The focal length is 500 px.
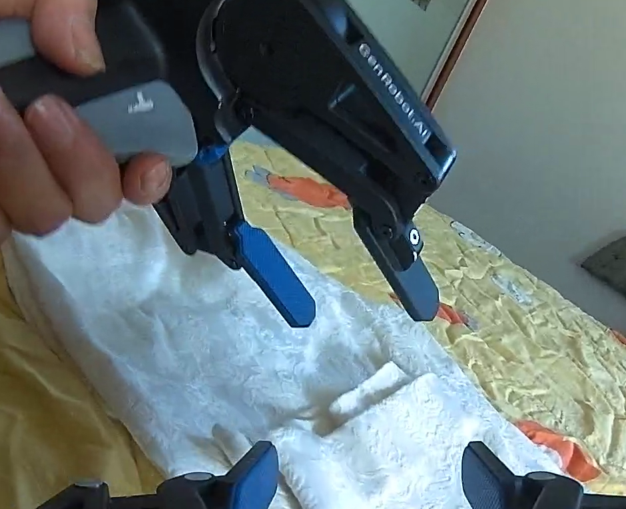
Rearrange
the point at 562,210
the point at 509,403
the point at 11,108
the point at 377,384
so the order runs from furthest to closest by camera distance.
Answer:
1. the point at 562,210
2. the point at 509,403
3. the point at 377,384
4. the point at 11,108

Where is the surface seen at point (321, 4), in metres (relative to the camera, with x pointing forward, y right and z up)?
(0.130, 0.001, 0.072)

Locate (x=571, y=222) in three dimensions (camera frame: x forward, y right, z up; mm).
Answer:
(1434, 811, 124)

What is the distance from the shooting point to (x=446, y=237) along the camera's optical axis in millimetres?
766

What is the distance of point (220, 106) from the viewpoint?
15.7cm

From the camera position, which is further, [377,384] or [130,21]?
[377,384]

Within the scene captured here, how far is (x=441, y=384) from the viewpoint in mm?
281

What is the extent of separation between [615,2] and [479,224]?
3.123ft

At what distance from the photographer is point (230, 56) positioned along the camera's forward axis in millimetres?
146

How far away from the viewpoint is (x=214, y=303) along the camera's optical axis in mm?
308

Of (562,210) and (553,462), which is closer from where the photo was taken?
(553,462)

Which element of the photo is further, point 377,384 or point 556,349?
point 556,349

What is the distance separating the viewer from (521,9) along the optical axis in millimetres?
1516

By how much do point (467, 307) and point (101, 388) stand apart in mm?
411

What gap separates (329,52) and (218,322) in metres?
0.186

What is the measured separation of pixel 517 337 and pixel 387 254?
370mm

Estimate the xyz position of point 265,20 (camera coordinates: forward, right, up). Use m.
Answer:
(0.134, -0.015, 0.069)

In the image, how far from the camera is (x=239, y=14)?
0.136m

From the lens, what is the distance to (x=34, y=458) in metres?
0.157

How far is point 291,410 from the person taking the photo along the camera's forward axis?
241mm

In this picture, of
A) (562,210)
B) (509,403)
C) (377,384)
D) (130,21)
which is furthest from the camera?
(562,210)

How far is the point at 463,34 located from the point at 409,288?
1722 mm

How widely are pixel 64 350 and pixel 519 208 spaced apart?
157.1cm
